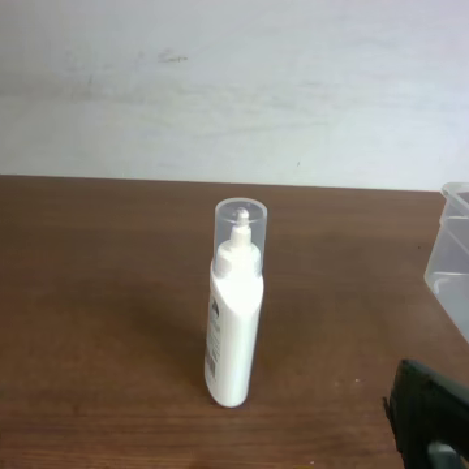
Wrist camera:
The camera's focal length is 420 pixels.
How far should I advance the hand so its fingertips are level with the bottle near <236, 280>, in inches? roughly 5.4 in
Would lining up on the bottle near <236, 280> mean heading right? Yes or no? yes
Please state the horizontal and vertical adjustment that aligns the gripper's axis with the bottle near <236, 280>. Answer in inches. 1.1 in right; 2.3 in down
